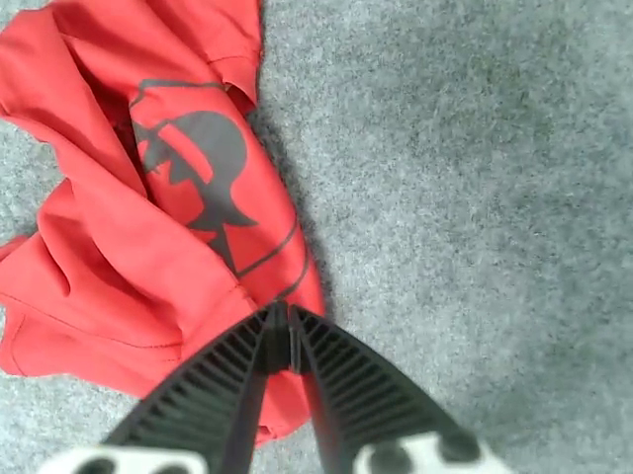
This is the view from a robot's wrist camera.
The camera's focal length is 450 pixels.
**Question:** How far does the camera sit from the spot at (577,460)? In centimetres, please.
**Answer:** That's 25.6 centimetres.

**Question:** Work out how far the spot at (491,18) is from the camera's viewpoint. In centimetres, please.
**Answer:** The depth is 21.3 centimetres.

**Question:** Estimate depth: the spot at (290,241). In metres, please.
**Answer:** It's 0.219 metres away.

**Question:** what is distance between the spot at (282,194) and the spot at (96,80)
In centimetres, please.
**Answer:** About 9.6 centimetres apart.

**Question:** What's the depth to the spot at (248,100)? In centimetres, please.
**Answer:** The spot at (248,100) sits about 21.9 centimetres away.

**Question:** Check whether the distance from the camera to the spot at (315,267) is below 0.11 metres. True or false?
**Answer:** false

